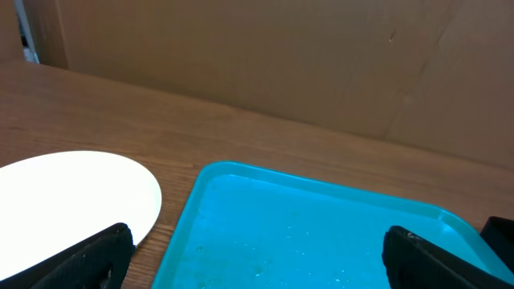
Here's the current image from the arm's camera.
which way should the white plate @ column 74, row 192 move sideways to be horizontally centered in the image? one word please.
Right.

For a robot that picked up the large turquoise-blue rectangular plastic tray @ column 279, row 229, which way would it carry it to reach the white plate @ column 74, row 192, left or right in the frame?
Left.

would the gripper's fingertips end up beyond the white plate @ column 74, row 192 after going 3 inches forward? (yes/no)
No.

Quick check: if the gripper pushes 14 inches straight ahead, do the fingertips go beyond the large turquoise-blue rectangular plastic tray @ column 279, row 229? (yes/no)
Yes.

